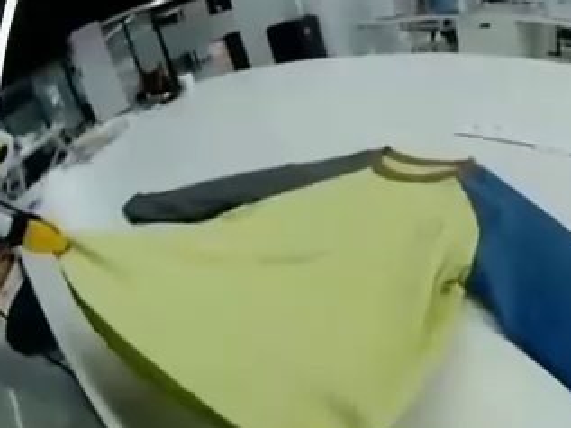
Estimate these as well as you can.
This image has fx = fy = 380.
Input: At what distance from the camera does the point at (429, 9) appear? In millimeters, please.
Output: It's roughly 2200mm from the lens.
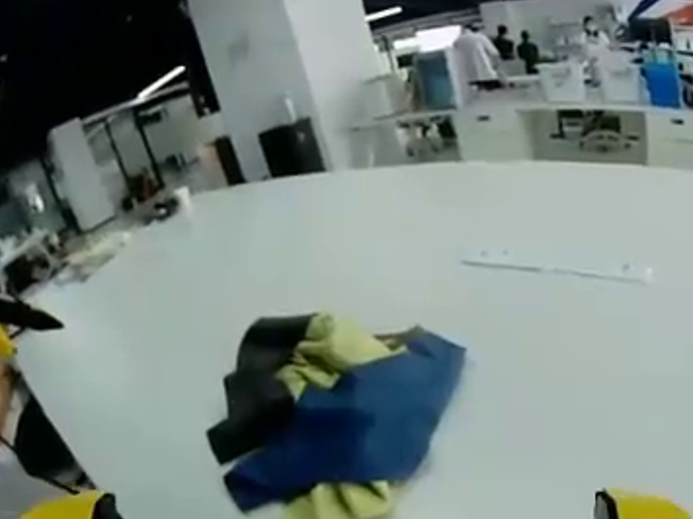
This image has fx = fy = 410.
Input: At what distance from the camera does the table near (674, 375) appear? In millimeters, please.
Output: It's roughly 315mm from the lens.
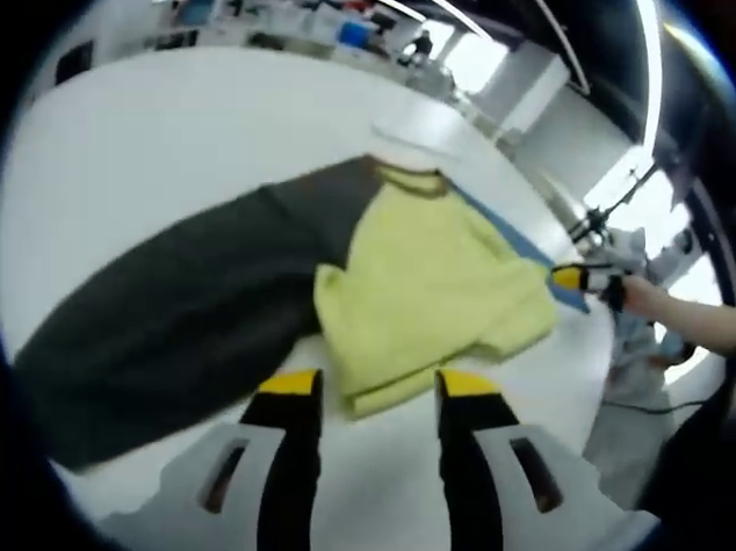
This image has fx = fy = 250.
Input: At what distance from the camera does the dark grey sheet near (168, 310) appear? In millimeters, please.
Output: It's roughly 106mm from the lens.
